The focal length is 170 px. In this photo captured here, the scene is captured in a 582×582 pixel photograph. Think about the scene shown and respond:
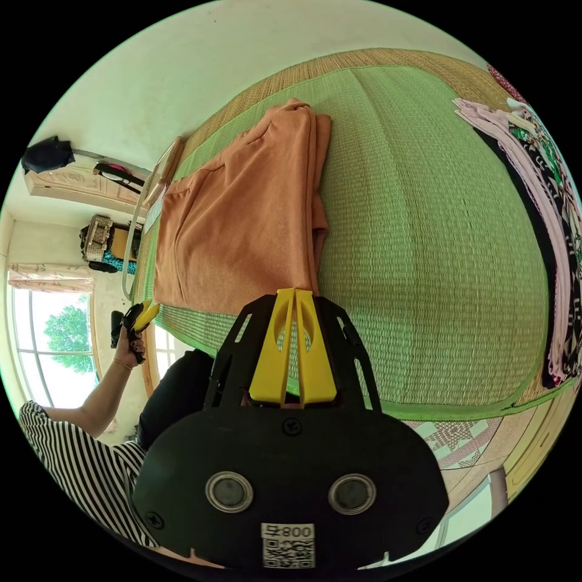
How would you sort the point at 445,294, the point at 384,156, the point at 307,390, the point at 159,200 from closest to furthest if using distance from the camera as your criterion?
the point at 307,390 → the point at 445,294 → the point at 384,156 → the point at 159,200

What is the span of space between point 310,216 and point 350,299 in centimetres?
10.5

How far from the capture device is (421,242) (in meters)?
0.141

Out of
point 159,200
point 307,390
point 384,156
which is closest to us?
point 307,390

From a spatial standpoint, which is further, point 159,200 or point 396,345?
point 159,200

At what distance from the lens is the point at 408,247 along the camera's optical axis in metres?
0.147

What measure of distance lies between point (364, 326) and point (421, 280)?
0.076 metres

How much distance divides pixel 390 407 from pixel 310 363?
0.485ft

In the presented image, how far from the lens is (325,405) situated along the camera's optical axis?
0.058 metres

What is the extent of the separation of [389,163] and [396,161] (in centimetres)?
1.0

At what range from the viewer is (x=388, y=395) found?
14.3 centimetres

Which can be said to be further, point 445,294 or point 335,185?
point 335,185

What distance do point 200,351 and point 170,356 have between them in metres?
1.985

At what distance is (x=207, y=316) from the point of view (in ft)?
0.994

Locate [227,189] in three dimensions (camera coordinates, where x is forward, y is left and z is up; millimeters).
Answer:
(249, 115, 182)

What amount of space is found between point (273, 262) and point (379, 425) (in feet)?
0.631

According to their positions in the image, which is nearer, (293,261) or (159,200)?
(293,261)

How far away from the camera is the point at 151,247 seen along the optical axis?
2.013ft

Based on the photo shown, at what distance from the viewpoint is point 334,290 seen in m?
0.191

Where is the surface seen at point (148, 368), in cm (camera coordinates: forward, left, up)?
(227.8, 270.5, -138.4)

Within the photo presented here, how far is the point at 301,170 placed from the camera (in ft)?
0.605

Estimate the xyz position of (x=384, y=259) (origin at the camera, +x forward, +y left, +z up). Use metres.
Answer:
(0.162, -0.096, 0.037)

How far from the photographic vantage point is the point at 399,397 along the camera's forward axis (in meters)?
0.137
